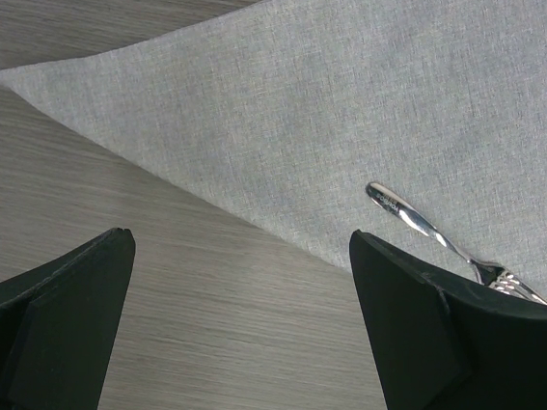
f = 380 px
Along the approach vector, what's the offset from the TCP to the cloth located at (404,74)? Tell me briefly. The cloth located at (404,74) is 16.0 cm ahead.
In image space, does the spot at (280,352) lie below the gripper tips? Yes.
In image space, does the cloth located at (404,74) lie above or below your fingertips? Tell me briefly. The cloth located at (404,74) appears above the fingertips in the photo.
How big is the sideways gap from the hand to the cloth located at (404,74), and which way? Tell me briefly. Probably 11.8 cm right.
